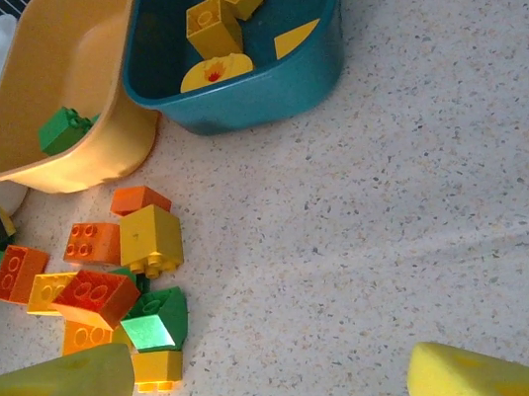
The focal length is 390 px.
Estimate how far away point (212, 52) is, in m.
0.32
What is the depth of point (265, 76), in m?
0.23
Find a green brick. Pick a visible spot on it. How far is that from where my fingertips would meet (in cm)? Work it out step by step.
Where the fingertips would meet: at (269, 362), depth ≈ 9.3 cm
Green brick: at (67, 128), depth ≈ 35.3 cm
Ahead = object depth − fingertip depth = 35.3 − 9.3 = 26.0 cm
Right of the fingertips ≈ -18.1 cm
Down from the fingertips ≈ -11.8 cm
Total distance = √(ahead² + right² + down²) = √(26.0² + (-18.1)² + (-11.8)²) = 33.8 cm
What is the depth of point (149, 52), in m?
0.31
